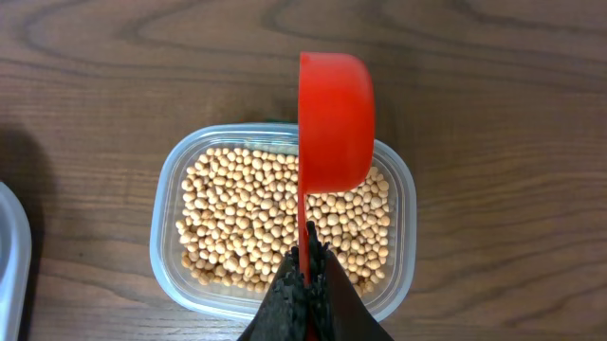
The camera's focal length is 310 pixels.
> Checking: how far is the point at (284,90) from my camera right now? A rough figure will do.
27 cm
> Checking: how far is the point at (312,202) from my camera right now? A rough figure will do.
21 cm
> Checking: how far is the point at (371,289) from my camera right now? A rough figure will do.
19 cm
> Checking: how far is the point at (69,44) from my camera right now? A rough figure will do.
29 cm
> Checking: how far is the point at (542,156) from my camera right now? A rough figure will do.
25 cm
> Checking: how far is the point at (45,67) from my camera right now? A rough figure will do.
29 cm
